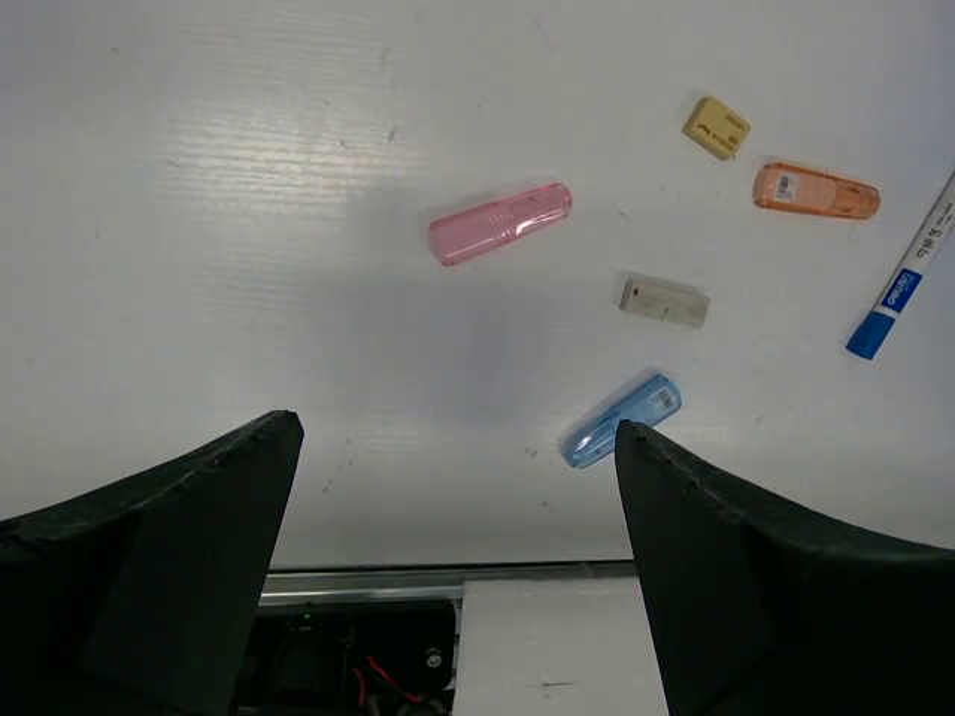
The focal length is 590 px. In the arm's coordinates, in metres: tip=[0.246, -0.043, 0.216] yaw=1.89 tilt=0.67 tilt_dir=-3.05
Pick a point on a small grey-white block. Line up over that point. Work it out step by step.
Small grey-white block: pixel (651, 299)
Going straight down, the gripper lands at: (406, 313)
Gap right in the image ≈ 0.148 m
Gap up in the image ≈ 0.008 m
Image right, in the arm's axes = (cos(yaw), sin(yaw)) = (cos(1.89), sin(1.89)) = (-0.314, 0.949)
Image up, in the arm's axes = (-sin(yaw), cos(yaw)) = (-0.949, -0.314)
Move = gap right · image right + gap up · image up = 0.148 · (-0.314, 0.949) + 0.008 · (-0.949, -0.314) = (-0.054, 0.138) m
Goal = tip + move = (0.246, -0.043) + (-0.054, 0.138) = (0.192, 0.095) m
Distance to move = √((-0.054)² + 0.138²) = 0.148 m
Already lined up (within 0.02 m)? 0.148 ≥ 0.02, so no
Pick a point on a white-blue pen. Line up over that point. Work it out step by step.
White-blue pen: pixel (870, 334)
Going straight down, the gripper lands at: (406, 313)
Gap right in the image ≈ 0.312 m
Gap up in the image ≈ -0.019 m
Image right, in the arm's axes = (cos(yaw), sin(yaw)) = (cos(1.89), sin(1.89)) = (-0.314, 0.949)
Image up, in the arm's axes = (-sin(yaw), cos(yaw)) = (-0.949, -0.314)
Move = gap right · image right + gap up · image up = 0.312 · (-0.314, 0.949) + (-0.019) · (-0.949, -0.314) = (-0.080, 0.302) m
Goal = tip + move = (0.246, -0.043) + (-0.080, 0.302) = (0.166, 0.259) m
Distance to move = √((-0.080)² + 0.302²) = 0.312 m
Already lined up (within 0.02 m)? 0.312 ≥ 0.02, so no
